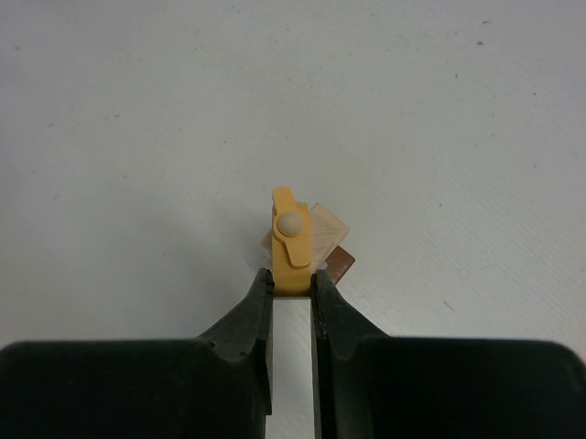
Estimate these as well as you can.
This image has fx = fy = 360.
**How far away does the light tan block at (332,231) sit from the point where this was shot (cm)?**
23.8 cm

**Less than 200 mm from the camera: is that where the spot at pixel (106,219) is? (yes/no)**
no

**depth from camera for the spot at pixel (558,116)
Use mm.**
319 mm

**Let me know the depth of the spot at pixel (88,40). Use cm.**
33.2 cm

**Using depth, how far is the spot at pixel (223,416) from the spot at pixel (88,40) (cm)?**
38.8 cm

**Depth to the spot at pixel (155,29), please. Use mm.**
336 mm

